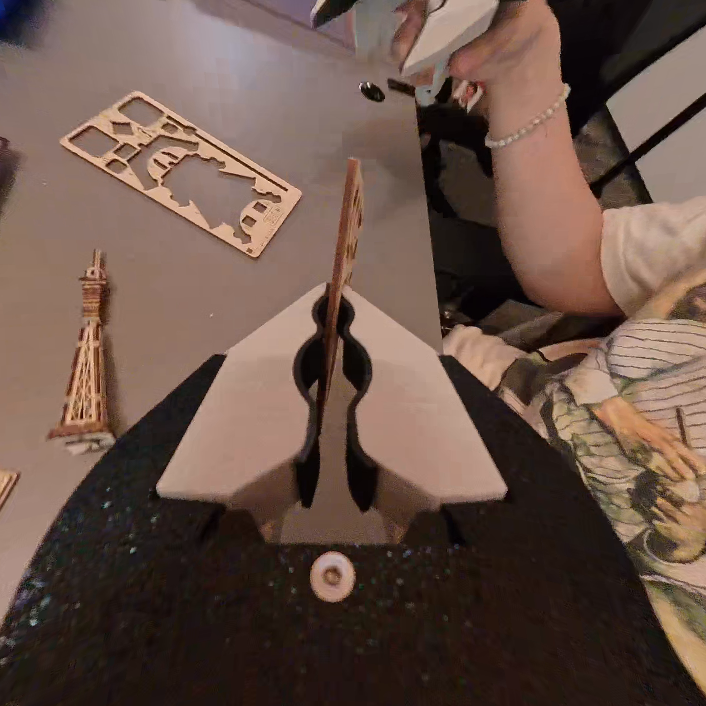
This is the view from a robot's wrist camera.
**Question:** Which has the lower depth value, the surface at column 216, row 689 or the surface at column 496, row 274?
**Answer:** The surface at column 216, row 689 is nearer.

**Question:** Camera distance of the surface at column 458, row 661?
**Answer:** 46 mm or so.

**Question:** Report the depth value at the table located at column 192, row 46.
**Answer:** 338 mm.

**Question:** How far is the surface at column 33, row 487 from me, looking through this camera?
**Answer:** Somewhere near 187 mm.

**Question:** Estimate the distance between the camera and the surface at column 605, row 261.
**Answer:** Estimated at 375 mm.

**Question:** What is the distance between the surface at column 324, row 166 and the table located at column 192, row 46, measured point to point?
**Answer:** Around 181 mm, point to point.

**Question:** Of the two, the surface at column 113, row 504 and the surface at column 324, row 166, which one is farther back?
**Answer:** The surface at column 324, row 166 is the more distant one.

